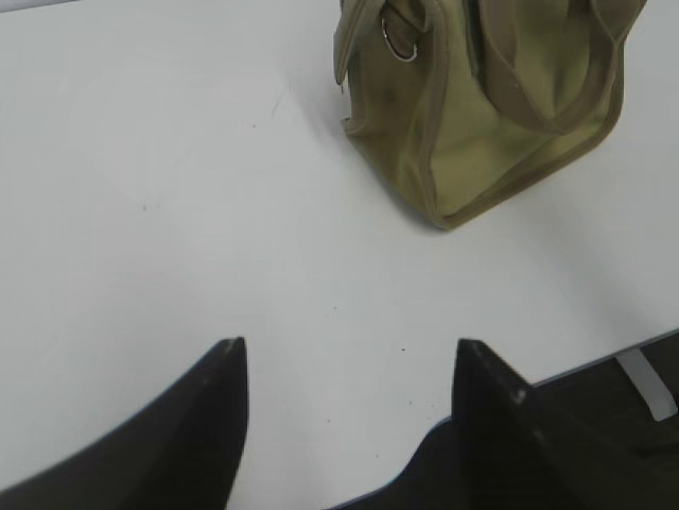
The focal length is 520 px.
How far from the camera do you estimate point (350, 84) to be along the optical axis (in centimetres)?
41.0

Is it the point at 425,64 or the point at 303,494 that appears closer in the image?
the point at 303,494

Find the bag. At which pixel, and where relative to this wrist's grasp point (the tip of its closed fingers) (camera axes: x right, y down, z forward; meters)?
[483, 117], offset (0.098, -0.115, 0.244)

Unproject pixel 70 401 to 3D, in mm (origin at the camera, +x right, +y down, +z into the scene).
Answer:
(-172, 105, 338)

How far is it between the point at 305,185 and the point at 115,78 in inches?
9.23

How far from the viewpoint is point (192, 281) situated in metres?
0.39

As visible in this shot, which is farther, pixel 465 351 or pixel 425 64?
pixel 425 64

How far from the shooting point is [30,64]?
0.53 meters

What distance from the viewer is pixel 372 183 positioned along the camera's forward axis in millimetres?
448

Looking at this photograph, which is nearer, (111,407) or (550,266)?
(111,407)

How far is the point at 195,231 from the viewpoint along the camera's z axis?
1.364 feet

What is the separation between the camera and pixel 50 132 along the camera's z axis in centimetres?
47.4

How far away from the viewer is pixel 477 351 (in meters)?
0.11

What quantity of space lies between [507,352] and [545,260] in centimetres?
8.7

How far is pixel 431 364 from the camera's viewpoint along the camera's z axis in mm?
356

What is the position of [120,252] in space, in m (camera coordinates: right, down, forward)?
(-0.168, 0.011, 0.403)

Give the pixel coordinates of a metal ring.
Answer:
[401, 40]

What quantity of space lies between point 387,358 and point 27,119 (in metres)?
0.39

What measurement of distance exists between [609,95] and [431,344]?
27.2cm
